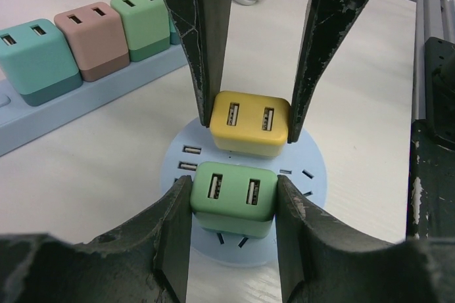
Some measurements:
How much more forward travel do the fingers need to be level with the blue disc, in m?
0.033
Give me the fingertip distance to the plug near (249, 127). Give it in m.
0.030
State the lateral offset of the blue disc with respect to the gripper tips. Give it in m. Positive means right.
0.043
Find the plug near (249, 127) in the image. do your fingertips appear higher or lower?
lower
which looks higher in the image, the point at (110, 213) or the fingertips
the fingertips
